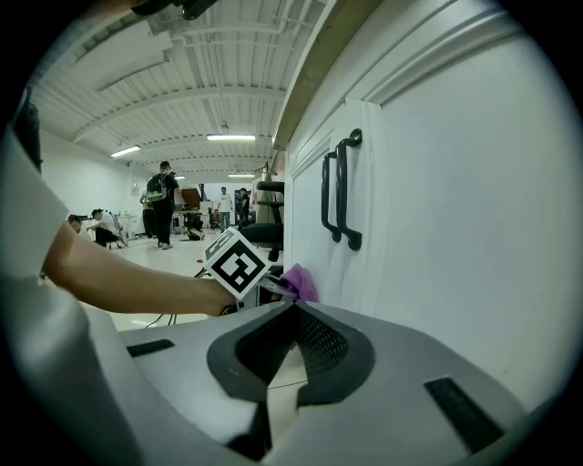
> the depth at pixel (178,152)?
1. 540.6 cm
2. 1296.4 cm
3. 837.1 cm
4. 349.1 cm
4. 349.1 cm
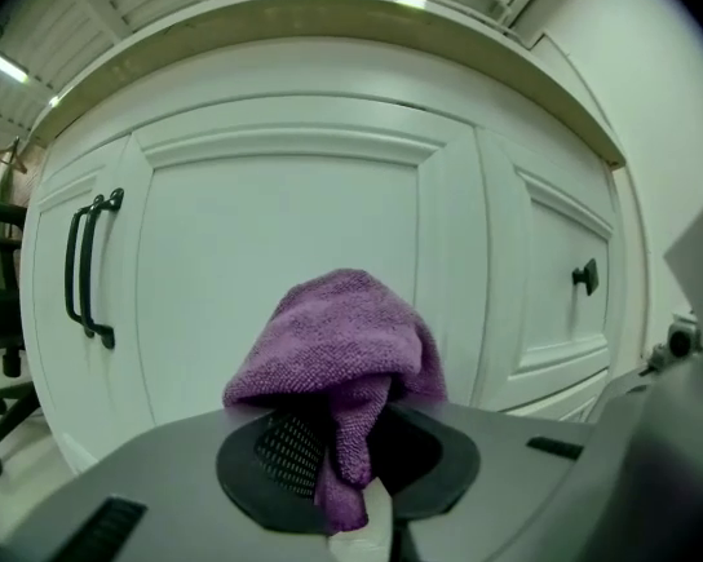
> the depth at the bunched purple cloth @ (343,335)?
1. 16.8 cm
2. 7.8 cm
2. 7.8 cm
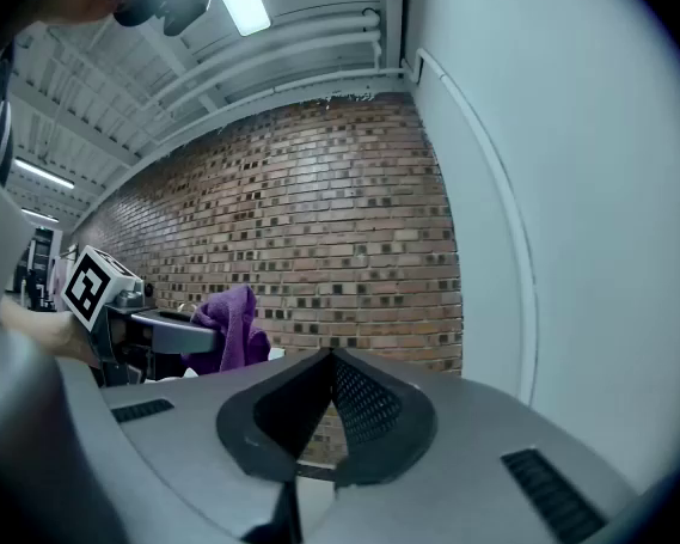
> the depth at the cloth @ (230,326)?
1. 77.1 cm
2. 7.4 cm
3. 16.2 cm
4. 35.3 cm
3. 16.2 cm
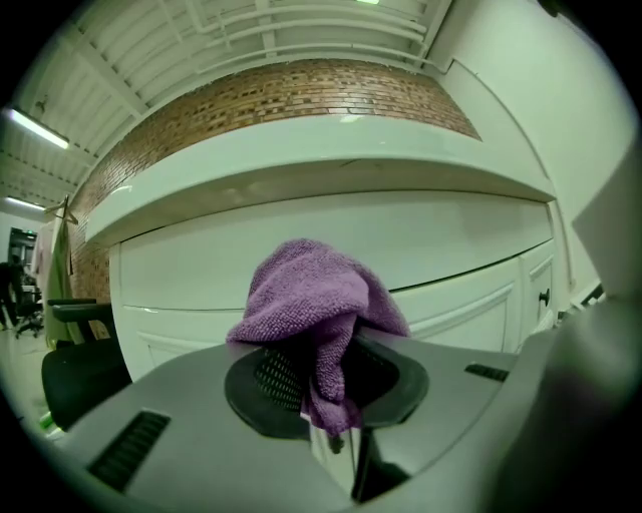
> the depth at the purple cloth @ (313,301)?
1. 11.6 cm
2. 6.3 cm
2. 6.3 cm
